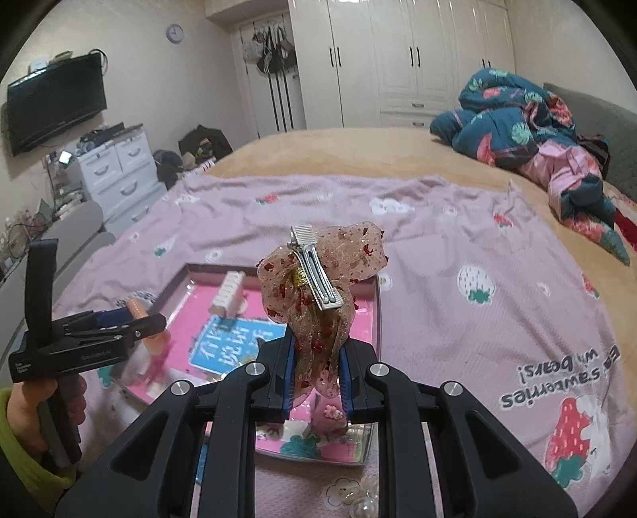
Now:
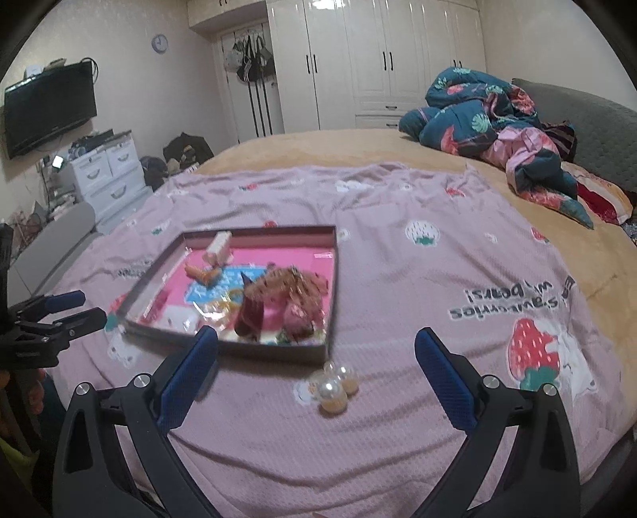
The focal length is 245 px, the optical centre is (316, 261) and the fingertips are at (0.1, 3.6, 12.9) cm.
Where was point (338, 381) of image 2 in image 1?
[375, 499]
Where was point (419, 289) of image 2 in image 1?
[472, 369]
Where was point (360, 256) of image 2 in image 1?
[406, 317]
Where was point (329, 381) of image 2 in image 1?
[365, 501]
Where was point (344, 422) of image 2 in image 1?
out of view
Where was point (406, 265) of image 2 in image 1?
[460, 335]
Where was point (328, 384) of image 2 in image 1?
[364, 505]
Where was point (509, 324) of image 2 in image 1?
[555, 409]
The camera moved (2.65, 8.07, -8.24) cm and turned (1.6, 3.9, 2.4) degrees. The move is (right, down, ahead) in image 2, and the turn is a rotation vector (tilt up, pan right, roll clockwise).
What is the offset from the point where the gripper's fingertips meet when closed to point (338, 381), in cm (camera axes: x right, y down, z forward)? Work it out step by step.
Same point in image 1: (375, 499)
Lens distortion: too large to triangulate
Depth by eye ≈ 19.4 cm
Right of the camera ≈ 1.9 cm
Down from the camera ≈ 10.3 cm
Offset = (right, down, depth) − fingertips = (1.9, 10.3, 19.4) − (0.1, 3.6, 12.9) = (1.8, 6.7, 6.5) cm
Would closing now pinch that exact spot? no
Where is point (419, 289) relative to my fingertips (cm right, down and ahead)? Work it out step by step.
Same point in image 1: (472, 369)
Lens distortion: too large to triangulate
Depth by eye ≈ 29.9 cm
Right of the camera ≈ 13.5 cm
Down from the camera ≈ 3.6 cm
Offset = (right, down, depth) − fingertips = (13.5, 3.6, 29.9) − (0.1, 3.6, 12.9) = (13.4, 0.0, 17.0) cm
Would closing now pinch that exact spot? no
